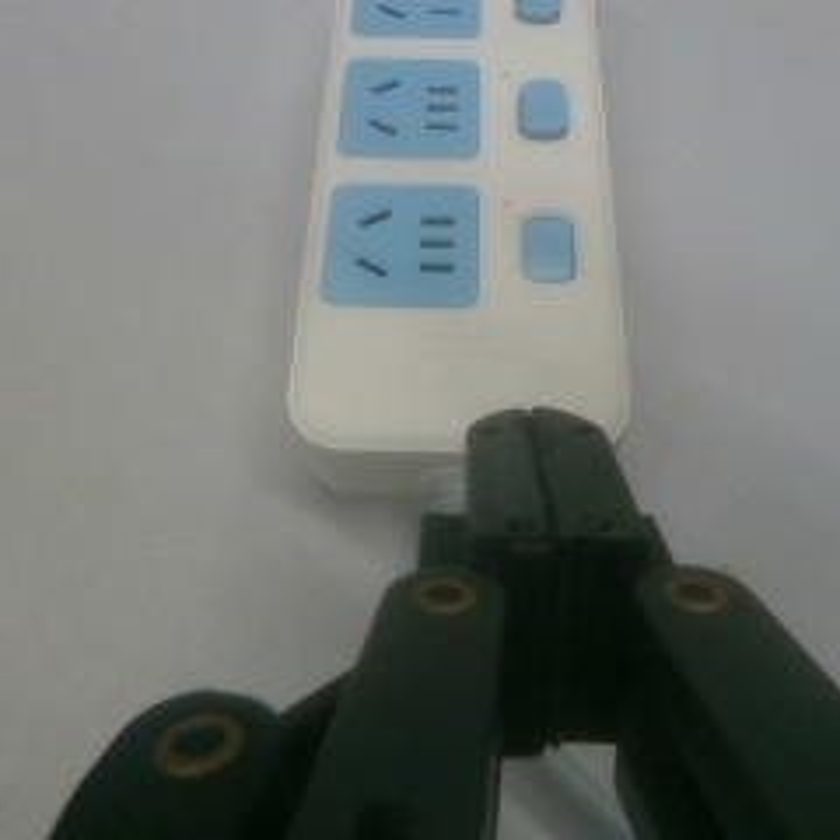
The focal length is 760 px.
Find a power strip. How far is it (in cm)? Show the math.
Pixel: (460, 309)
Opposite edges: (306, 246), (614, 246)
Size in the image = 614 − 306 = 308 px
Real size ≈ 6.9 cm
Depth = focal length × real size / size in the image = 760 × 6.9 / 308 = 17.0 cm
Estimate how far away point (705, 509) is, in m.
0.177
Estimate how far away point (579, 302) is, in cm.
16.6
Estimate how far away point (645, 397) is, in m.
0.189
